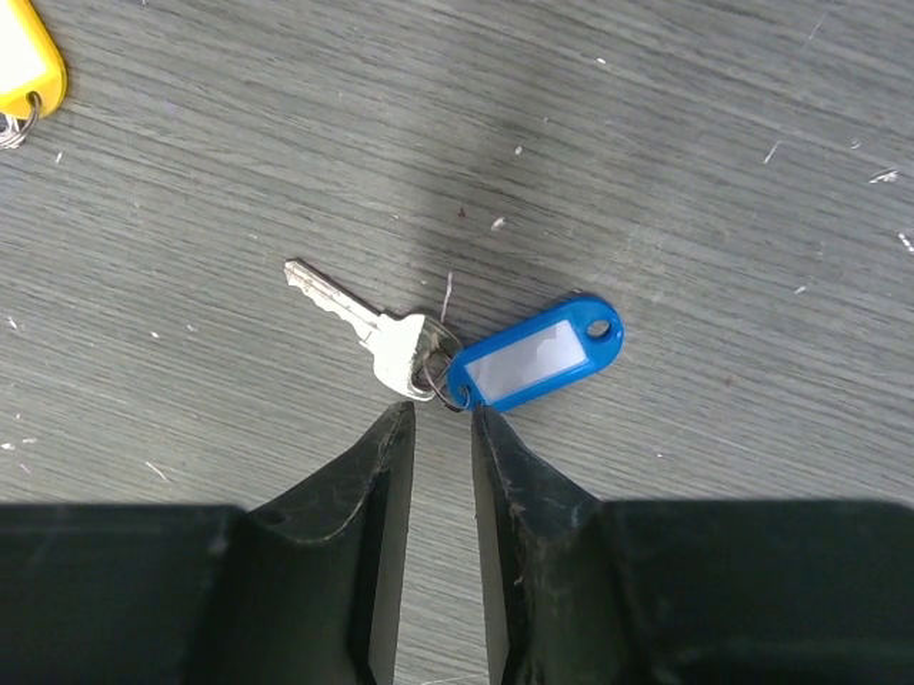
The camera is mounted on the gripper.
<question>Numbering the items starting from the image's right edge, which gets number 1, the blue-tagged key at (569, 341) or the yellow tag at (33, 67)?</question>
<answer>the blue-tagged key</answer>
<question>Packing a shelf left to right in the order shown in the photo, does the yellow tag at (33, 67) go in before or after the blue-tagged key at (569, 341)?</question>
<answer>before</answer>
